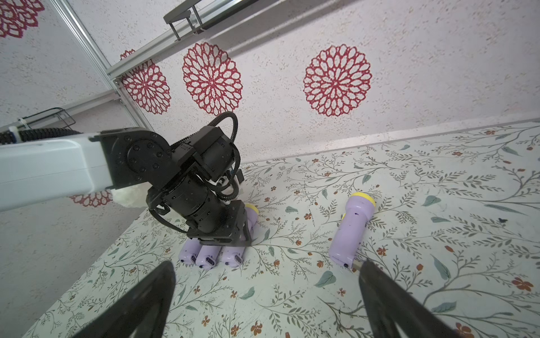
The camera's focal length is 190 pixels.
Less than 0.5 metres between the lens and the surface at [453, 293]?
Yep.

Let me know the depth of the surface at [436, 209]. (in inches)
Roughly 12.5 inches.

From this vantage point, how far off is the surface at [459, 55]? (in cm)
Around 41.0 centimetres.

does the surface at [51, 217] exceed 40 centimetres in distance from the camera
Yep.

